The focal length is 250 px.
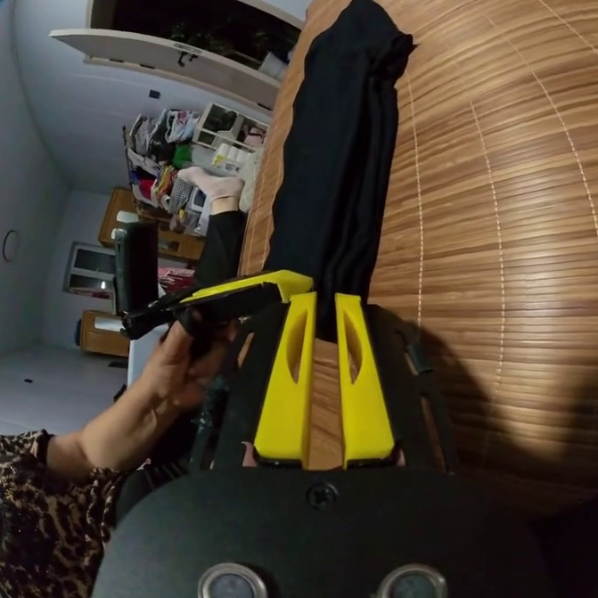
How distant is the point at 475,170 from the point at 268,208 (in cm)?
34.9

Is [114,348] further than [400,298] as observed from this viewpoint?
Yes

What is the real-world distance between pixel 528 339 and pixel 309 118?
0.39m

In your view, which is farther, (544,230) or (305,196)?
(305,196)

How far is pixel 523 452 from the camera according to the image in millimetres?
81

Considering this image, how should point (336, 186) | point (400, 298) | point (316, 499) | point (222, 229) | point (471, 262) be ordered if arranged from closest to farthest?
point (316, 499) → point (471, 262) → point (400, 298) → point (336, 186) → point (222, 229)

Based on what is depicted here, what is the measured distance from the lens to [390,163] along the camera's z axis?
0.20m

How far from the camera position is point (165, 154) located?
1.99m

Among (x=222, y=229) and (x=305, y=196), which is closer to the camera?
(x=305, y=196)

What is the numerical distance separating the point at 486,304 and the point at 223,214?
72.8 cm

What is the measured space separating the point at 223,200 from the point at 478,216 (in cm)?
75.2

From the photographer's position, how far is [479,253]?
124 millimetres

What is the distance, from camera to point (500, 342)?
0.352 ft

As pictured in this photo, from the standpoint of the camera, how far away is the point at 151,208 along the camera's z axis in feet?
10.17

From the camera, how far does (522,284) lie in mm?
100

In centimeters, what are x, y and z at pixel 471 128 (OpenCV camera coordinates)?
(12.1, -12.8, 12.9)

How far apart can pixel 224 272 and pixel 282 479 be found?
57.7 centimetres

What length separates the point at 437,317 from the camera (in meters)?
0.14

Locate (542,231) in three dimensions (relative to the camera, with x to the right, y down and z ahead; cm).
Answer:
(13.0, -3.9, 9.1)

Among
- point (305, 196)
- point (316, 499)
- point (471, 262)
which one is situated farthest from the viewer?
point (305, 196)

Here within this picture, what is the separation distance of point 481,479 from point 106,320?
14.569 feet

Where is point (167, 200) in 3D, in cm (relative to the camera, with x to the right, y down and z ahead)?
(-129.2, -94.1, 215.6)

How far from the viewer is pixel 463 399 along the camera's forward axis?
120mm
